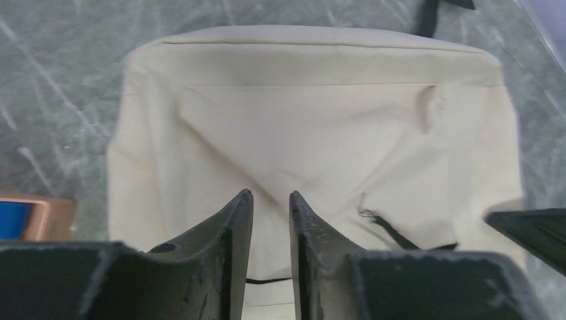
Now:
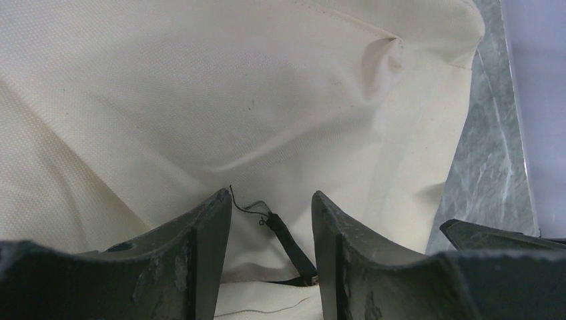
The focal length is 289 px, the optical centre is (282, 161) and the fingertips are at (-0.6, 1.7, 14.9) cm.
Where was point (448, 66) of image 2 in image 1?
[483, 88]
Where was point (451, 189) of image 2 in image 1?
[525, 178]
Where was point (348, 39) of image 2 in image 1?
[400, 96]
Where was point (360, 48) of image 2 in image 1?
[410, 99]
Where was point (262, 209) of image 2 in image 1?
[369, 213]
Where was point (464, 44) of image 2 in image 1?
[489, 73]
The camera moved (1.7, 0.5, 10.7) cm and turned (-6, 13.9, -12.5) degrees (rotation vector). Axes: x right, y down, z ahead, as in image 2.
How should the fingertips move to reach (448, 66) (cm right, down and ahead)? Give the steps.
Same point in image 1: (483, 88)
Lens distortion: small
Without the rotation = (483, 88) rotated by (6, -13.9, 12.5) degrees = (408, 101)
Parallax in x = 408 - 448 = -40 px
Pixels from centre = 408 - 282 = 126 px
Depth = (focal length * move right - pixels from centre * move ahead) / parallax = (289 * 1.7 - 126 * 10.7) / (-40) = (491.3 - 1348.2) / (-40) = -856.9 / (-40) = 21.4 cm
Right of the camera ~ 12.4 cm
Down from the camera ~ -7.2 cm
From the fingertips = (right, down, depth) - fingertips = (12.4, -7.2, 21.4) - (-0.6, 1.7, 14.9) = (13.0, -8.9, 6.5) cm
Would the fingertips close on that exact spot? no
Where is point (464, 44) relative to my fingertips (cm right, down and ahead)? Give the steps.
Same point in image 1: (489, 73)
Lens distortion: small
Without the rotation = (489, 73) rotated by (6, -13.9, 12.5) degrees = (416, 89)
Parallax in x = 416 - 464 = -48 px
Pixels from centre = 416 - 282 = 134 px
Depth = (focal length * move right - pixels from centre * move ahead) / parallax = (289 * 1.7 - 134 * 10.7) / (-48) = (491.3 - 1433.8) / (-48) = -942.5 / (-48) = 19.6 cm
Right of the camera ~ 12.5 cm
Down from the camera ~ -8.1 cm
From the fingertips = (right, down, depth) - fingertips = (12.5, -8.1, 19.6) - (-0.6, 1.7, 14.9) = (13.1, -9.8, 4.7) cm
Would the fingertips close on that exact spot? no
